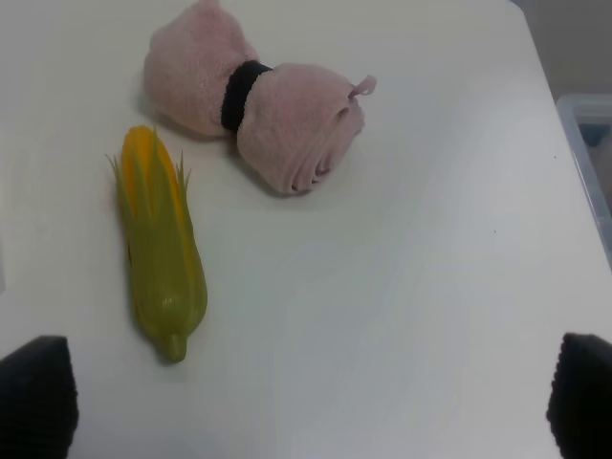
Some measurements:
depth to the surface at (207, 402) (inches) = 14.7
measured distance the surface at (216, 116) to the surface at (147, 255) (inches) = 5.4
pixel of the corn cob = (162, 250)
